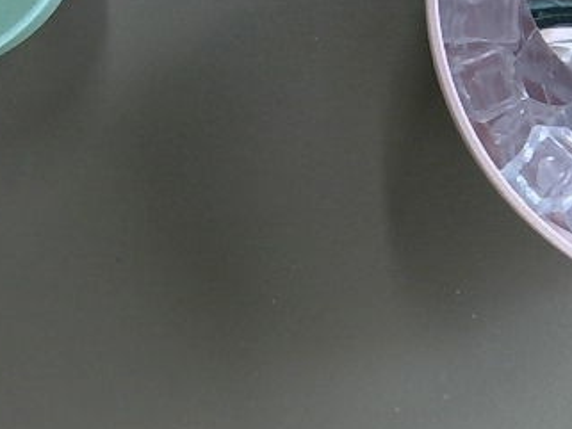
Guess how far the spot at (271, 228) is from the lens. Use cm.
34.1
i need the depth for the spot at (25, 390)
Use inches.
13.5
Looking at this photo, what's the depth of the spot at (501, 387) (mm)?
341
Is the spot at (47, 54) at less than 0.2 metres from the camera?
no
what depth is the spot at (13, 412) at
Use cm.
34.3
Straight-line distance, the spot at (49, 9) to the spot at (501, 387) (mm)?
231
